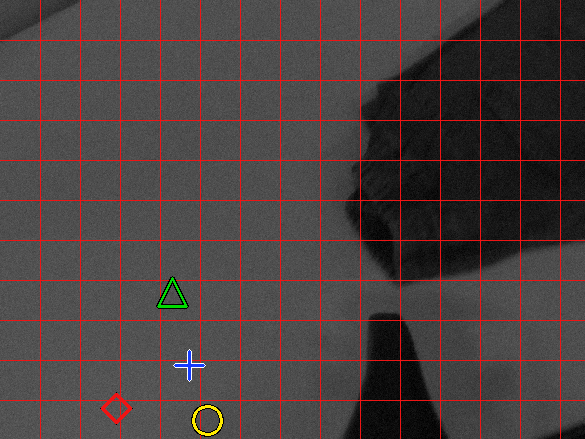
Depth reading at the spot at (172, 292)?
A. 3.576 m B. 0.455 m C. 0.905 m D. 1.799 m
B
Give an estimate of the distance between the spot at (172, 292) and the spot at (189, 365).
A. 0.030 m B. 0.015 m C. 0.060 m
C
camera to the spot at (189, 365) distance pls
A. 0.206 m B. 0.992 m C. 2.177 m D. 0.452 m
D
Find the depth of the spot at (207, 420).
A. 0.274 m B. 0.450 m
B
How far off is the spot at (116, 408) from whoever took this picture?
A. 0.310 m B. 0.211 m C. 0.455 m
C
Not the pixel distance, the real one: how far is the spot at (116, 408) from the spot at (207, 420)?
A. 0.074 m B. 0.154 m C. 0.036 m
A
